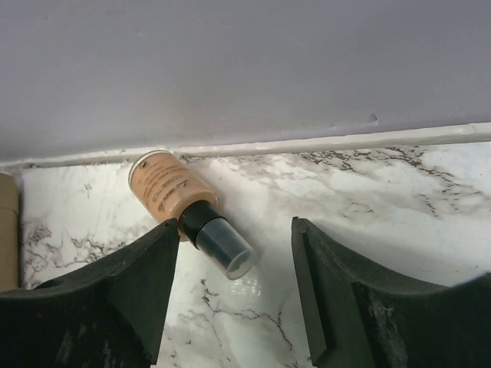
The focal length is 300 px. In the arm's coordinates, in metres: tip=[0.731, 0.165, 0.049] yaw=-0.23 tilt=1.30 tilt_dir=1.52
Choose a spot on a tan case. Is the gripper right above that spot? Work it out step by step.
Tan case: pixel (9, 195)
Going straight down, the gripper lands at: (259, 233)
Gap right in the picture ~ -0.321 m
Gap up in the picture ~ 0.084 m
Picture right, in the arm's axes = (cos(yaw), sin(yaw)) = (cos(-0.23), sin(-0.23)) = (0.974, -0.228)
Picture up, in the arm's axes = (-sin(yaw), cos(yaw)) = (0.228, 0.974)
Move = gap right * picture right + gap up * picture up = -0.321 * (0.974, -0.228) + 0.084 * (0.228, 0.974) = (-0.294, 0.155) m
Goal = tip + move = (0.731, 0.165) + (-0.294, 0.155) = (0.437, 0.320) m
Distance to move = sqrt((-0.294)**2 + 0.155**2) = 0.332 m
Lined up (within 0.02 m)? 0.332 >= 0.02, so no
